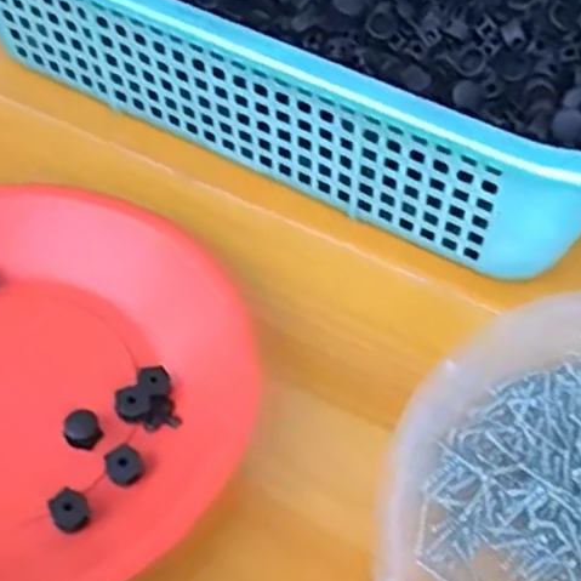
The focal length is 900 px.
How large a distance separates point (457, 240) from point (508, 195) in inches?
1.75

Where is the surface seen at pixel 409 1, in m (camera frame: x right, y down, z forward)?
(0.066, -0.162, 0.501)

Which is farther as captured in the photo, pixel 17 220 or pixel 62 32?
pixel 62 32

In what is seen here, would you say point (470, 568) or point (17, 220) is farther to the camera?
point (17, 220)

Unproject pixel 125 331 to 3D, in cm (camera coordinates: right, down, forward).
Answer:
(-6.7, 1.7, 36.6)

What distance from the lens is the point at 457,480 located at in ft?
1.11

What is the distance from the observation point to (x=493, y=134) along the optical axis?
1.112 ft

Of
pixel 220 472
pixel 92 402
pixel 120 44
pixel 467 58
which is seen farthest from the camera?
pixel 467 58

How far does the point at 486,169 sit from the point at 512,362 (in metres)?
0.08

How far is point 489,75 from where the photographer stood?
0.47 metres

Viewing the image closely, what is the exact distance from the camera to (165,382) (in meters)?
0.36

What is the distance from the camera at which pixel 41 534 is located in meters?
0.32

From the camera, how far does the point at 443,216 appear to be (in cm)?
39.2

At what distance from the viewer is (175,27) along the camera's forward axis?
386 mm

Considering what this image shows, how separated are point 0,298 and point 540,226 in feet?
0.76

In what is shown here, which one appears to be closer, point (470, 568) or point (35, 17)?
point (470, 568)

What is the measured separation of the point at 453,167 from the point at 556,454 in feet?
0.39

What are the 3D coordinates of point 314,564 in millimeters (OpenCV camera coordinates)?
(9, 104, 345)

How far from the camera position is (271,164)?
433 mm

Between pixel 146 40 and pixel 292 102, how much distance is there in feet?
0.25

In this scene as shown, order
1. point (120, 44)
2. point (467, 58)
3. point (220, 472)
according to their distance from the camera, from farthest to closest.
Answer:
point (467, 58) → point (120, 44) → point (220, 472)

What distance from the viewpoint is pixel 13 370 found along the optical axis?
0.36 metres

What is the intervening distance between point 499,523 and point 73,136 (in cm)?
28.6
